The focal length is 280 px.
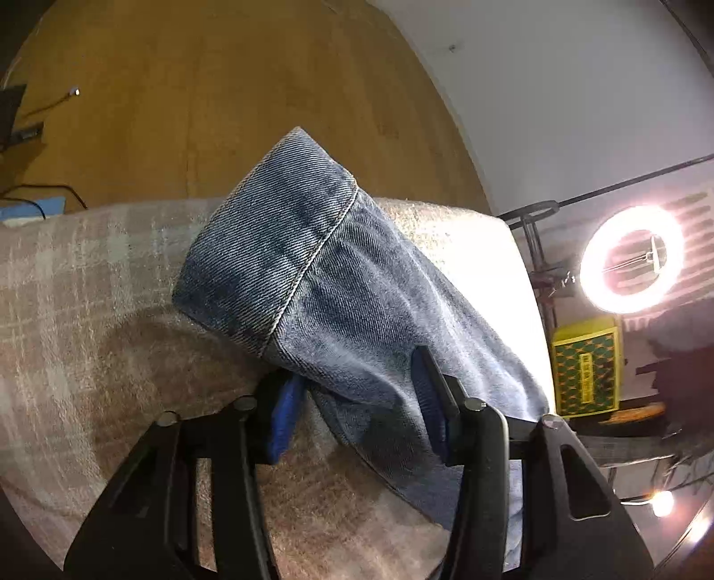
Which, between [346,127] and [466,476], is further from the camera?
[346,127]

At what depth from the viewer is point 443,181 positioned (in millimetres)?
1120

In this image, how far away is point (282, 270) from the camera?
0.324 feet

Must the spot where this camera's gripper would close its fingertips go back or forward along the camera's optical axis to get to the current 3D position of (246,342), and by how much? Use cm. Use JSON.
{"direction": "back", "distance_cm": 3.7}

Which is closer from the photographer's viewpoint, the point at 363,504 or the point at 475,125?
the point at 363,504

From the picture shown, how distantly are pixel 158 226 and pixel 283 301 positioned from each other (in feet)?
0.253

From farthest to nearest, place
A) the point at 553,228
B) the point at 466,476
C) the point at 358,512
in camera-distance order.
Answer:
the point at 553,228 → the point at 358,512 → the point at 466,476

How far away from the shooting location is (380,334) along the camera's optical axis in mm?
126

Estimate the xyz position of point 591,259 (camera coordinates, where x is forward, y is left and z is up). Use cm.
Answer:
(40.2, -46.7, 4.9)

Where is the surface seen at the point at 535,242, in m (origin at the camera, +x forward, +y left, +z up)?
(0.927, -0.709, 0.164)

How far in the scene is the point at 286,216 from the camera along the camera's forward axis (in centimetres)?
10.2

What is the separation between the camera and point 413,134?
1.053 m

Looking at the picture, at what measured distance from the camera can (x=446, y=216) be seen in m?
0.266

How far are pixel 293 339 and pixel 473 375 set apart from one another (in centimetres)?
14.6

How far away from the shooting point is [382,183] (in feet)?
2.748

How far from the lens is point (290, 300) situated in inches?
3.91

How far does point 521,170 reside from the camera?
3.932ft

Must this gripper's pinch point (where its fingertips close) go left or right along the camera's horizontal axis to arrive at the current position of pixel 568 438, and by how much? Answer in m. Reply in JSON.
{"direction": "right", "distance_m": 0.060}

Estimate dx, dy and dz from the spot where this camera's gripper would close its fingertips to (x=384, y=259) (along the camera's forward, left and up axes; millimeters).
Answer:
(3, -13, 46)

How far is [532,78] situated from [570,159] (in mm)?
516

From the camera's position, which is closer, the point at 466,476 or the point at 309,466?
the point at 466,476

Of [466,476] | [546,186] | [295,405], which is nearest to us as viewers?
[466,476]

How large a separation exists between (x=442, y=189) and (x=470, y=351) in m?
1.047

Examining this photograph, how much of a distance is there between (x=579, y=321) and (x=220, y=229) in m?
1.200

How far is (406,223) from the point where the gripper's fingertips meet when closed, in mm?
124

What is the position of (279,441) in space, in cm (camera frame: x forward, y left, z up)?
(6.6, 2.2, -4.4)

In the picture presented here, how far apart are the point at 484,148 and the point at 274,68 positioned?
120.3 centimetres
